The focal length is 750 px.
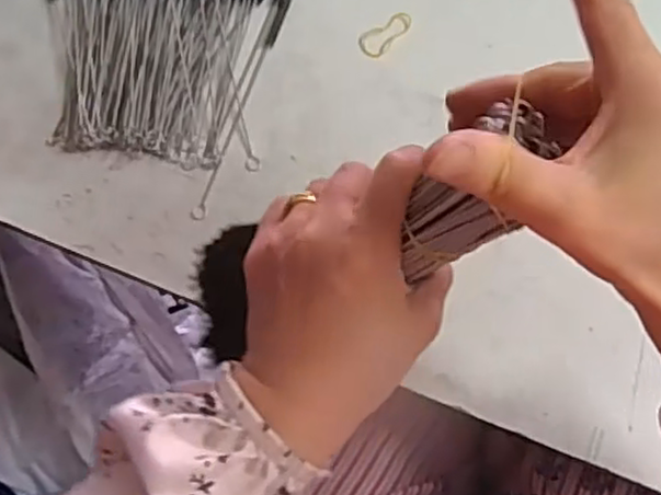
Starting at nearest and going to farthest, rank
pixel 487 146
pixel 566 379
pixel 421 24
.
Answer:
pixel 487 146 < pixel 566 379 < pixel 421 24

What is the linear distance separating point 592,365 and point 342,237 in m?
0.247

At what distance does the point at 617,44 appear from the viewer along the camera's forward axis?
0.794ft

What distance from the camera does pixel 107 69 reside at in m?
0.552

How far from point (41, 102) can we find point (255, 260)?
312mm

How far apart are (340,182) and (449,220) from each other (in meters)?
0.062

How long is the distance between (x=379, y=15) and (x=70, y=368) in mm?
409

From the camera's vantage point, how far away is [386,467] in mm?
526

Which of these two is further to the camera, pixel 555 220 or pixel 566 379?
pixel 566 379

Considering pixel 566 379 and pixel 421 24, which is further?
pixel 421 24

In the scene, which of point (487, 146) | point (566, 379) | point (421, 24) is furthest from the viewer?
point (421, 24)

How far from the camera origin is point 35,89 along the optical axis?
22.21 inches

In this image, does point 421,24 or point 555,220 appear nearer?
point 555,220

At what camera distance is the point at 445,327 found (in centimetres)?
48.7

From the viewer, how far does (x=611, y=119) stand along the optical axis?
24.3 centimetres

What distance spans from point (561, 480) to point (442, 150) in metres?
0.366

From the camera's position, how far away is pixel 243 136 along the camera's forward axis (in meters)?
0.541

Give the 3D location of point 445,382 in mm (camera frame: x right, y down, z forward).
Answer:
(74, 82, 480)

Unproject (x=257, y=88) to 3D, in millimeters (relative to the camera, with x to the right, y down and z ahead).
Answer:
(-53, -120, 552)

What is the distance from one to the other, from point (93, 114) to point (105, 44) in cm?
5.8

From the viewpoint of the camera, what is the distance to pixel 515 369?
0.482 meters

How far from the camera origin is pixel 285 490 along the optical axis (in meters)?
0.309

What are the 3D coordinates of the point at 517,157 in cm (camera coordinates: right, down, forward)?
(6.2, -3.0, 24.0)
